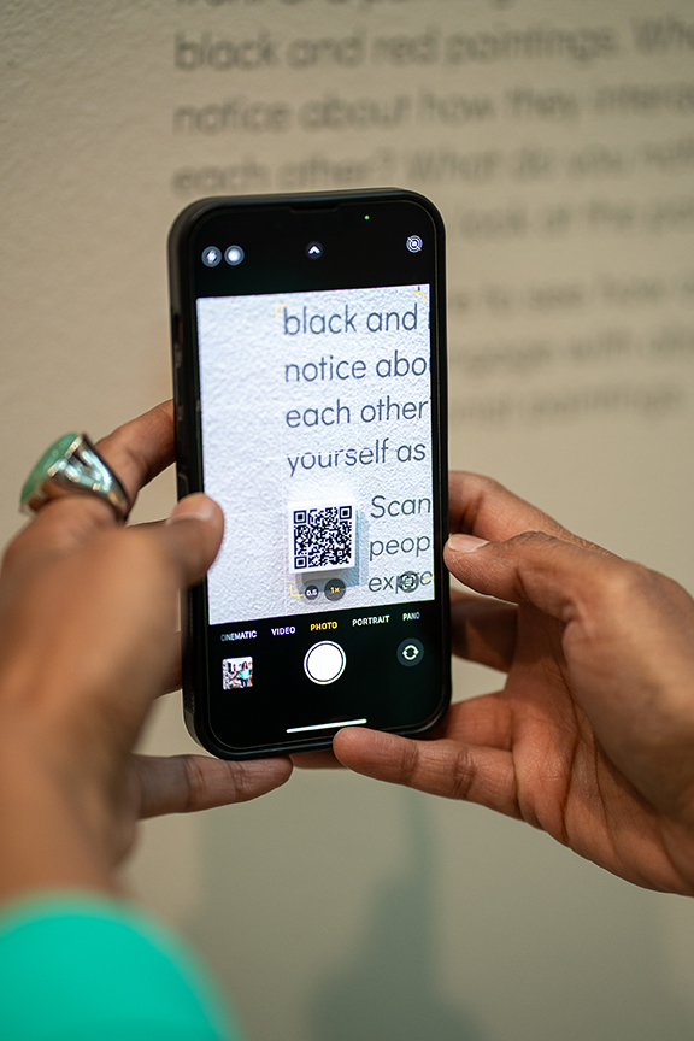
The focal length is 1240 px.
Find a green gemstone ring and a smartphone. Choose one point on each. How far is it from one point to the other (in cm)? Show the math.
Green gemstone ring: pixel (72, 476), depth ≈ 31.3 cm
Smartphone: pixel (313, 464), depth ≈ 34.2 cm
Difference across the image ≈ 6.0 cm
Depth difference = 34.2 − 31.3 = 2.9 cm
Straight-line distance = √(difference across the image² + depth difference²) = √(6.0² + 2.9²) = 6.7 cm
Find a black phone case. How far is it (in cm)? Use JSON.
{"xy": [192, 448], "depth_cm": 33.1}
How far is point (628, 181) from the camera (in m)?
0.45
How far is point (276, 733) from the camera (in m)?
0.35
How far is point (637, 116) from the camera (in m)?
0.44
